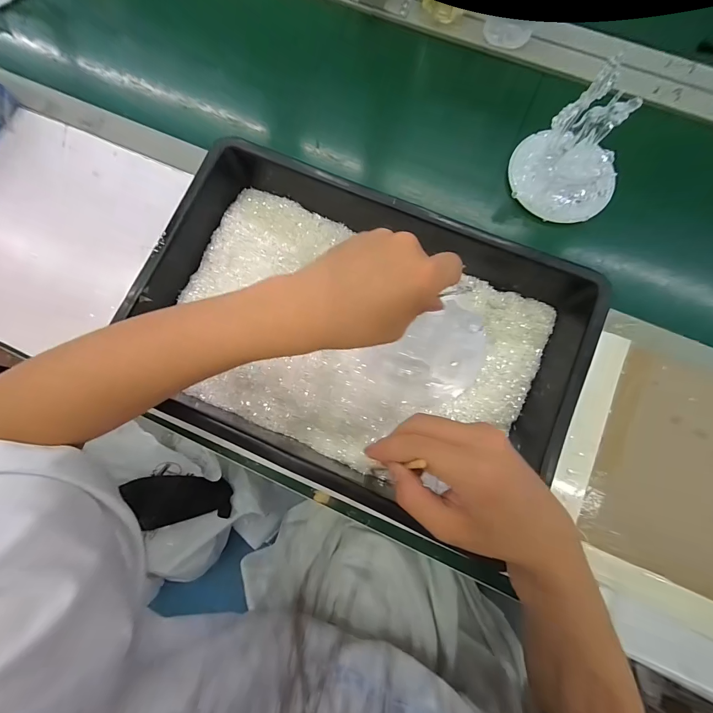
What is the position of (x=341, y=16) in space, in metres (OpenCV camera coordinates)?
(-0.021, -0.494, 0.479)

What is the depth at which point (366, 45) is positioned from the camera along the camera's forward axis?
51.1 cm

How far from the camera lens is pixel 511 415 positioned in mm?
338

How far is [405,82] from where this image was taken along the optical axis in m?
0.555

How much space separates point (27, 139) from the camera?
433mm

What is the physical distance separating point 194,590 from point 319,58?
51.83 inches

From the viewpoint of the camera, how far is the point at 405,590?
40.4 centimetres

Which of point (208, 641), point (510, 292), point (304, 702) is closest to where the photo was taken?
point (304, 702)

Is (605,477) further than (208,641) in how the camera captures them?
Yes

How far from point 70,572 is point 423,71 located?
0.742 m

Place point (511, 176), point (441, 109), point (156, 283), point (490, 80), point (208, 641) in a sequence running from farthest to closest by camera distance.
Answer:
point (441, 109) > point (490, 80) > point (511, 176) > point (156, 283) > point (208, 641)

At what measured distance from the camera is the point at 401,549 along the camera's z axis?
1.417 ft

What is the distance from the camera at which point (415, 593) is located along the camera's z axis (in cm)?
40.1

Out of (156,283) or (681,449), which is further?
(681,449)

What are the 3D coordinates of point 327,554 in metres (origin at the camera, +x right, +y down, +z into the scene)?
(-0.037, 0.255, 0.425)

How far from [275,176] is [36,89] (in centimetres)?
38.0

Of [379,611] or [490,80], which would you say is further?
[490,80]

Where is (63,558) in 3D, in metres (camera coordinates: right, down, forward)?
(-0.179, 0.124, 0.201)

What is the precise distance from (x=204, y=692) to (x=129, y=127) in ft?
2.067

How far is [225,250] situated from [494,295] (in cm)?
30.2

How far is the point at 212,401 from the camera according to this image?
34.2cm

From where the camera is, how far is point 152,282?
31.7 centimetres

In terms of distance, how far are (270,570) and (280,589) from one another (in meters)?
0.043
